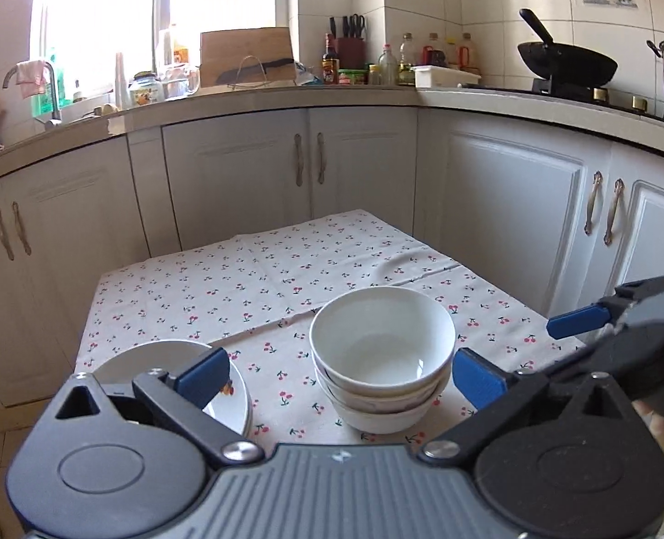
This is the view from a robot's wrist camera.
- depth of the cluttered counter @ (263, 94)
Answer in centimetres.
- 73.4 cm.
- How far from the camera would you say point (96, 221) is, in centimetres?
- 70.4 cm.
- Along the viewing direction, how far away is point (593, 41), in centimetres?
- 70.2 cm.
- is point (604, 430) behind point (503, 18) depth-wise
- No.
